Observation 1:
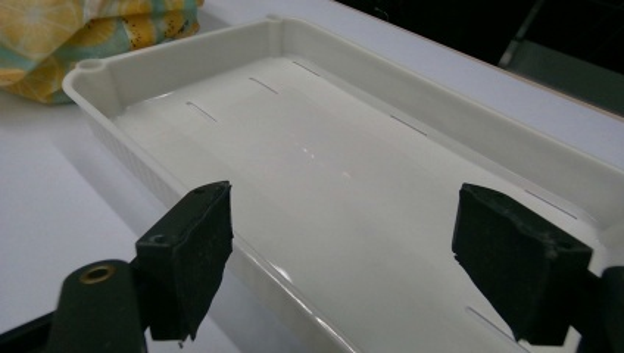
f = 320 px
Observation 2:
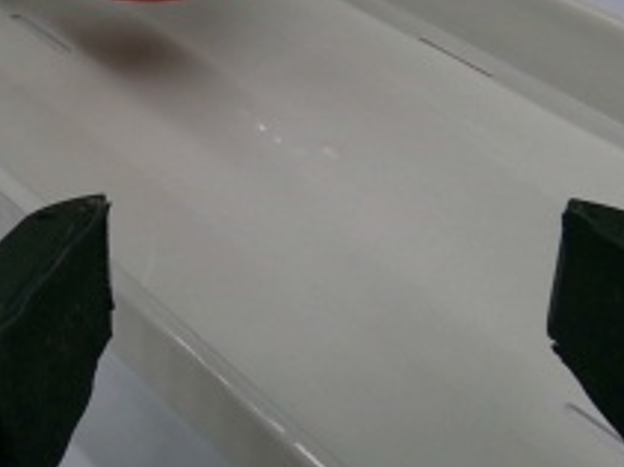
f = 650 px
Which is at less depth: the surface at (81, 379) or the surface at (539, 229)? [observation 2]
surface at (81, 379)
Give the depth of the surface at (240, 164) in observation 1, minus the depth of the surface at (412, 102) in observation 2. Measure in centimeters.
-3.3
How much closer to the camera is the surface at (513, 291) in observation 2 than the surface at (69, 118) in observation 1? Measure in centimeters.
3.0
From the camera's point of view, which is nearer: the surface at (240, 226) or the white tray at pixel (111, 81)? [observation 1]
surface at (240, 226)
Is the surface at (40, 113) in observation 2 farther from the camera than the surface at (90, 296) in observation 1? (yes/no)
Yes
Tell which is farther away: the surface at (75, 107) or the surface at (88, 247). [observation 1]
surface at (75, 107)
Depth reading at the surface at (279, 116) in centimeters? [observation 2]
22.8
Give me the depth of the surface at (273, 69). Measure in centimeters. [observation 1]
30.5
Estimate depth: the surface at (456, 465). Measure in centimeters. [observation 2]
15.8
